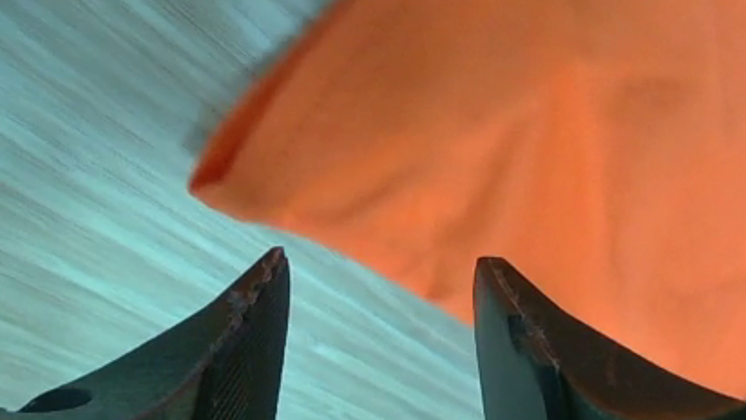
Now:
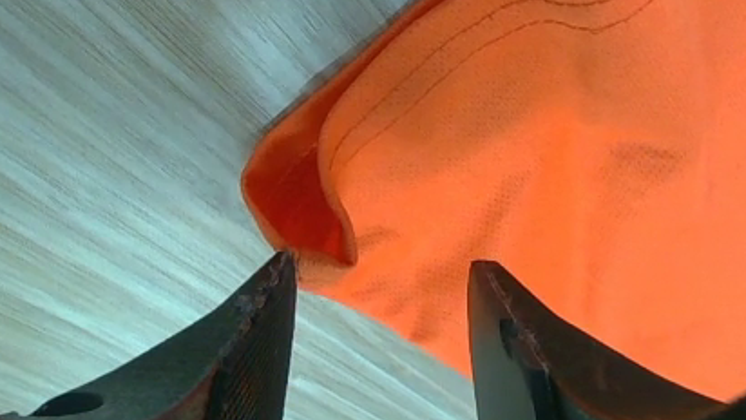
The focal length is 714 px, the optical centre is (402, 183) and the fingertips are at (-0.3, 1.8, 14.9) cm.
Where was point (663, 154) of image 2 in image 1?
[672, 85]
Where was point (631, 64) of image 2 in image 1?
out of view
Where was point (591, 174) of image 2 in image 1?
[596, 113]
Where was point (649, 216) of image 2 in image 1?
[664, 156]
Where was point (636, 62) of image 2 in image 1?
out of view
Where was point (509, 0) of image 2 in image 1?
out of view
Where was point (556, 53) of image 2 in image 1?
out of view
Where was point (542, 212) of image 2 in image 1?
[553, 156]
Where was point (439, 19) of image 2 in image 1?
out of view
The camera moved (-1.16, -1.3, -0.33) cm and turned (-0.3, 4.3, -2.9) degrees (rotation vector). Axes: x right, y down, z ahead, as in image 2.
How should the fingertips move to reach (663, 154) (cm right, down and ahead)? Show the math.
In image 1: (672, 85)
Lens distortion: small
Without the rotation = (672, 85) rotated by (0.3, -4.3, 2.9) degrees = (617, 96)
Parallax in y = 96 - 154 = -58 px
Pixels from centre = 96 - 183 = -87 px
Depth = (focal length × move down - pixels from centre × move ahead) / parallax = (714 × (-1.3) - (-87) × (-0.33)) / (-58) = (-928.2 - 28.71) / (-58) = -956.91 / (-58) = 16.5 cm
Right of the camera = (x - centre x) × depth / focal length = (663 - 402) × 16.5 / 714 = 6.0 cm
Down from the camera = (y - centre y) × depth / focal length = (154 - 183) × 16.5 / 714 = -0.7 cm
From the fingertips = (right, down, depth) - fingertips = (6.0, -0.7, 16.5) - (-0.3, 1.8, 14.9) = (6.3, -2.5, 1.6) cm
Would the fingertips close on that exact spot? no
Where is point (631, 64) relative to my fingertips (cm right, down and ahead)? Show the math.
In image 1: out of view, so can't triangulate
Depth ≈ 14.6 cm
Right of the camera = (x - centre x) × depth / focal length = (631 - 402) × 14.6 / 714 = 4.7 cm
Down from the camera = (y - centre y) × depth / focal length = (64 - 183) × 14.6 / 714 = -2.4 cm
From the fingertips = (right, down, depth) - fingertips = (4.7, -2.4, 14.6) - (-0.3, 1.8, 14.9) = (5.0, -4.2, -0.3) cm
Would the fingertips close on that exact spot? no
